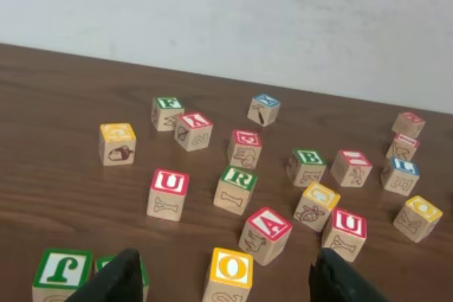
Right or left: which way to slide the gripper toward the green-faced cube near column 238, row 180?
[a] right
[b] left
a
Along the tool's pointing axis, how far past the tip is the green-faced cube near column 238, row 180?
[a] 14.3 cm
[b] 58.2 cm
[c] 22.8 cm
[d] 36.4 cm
c
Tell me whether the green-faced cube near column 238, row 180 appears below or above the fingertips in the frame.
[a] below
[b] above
b
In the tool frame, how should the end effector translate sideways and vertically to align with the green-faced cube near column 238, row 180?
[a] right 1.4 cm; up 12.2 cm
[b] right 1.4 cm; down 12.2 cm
b
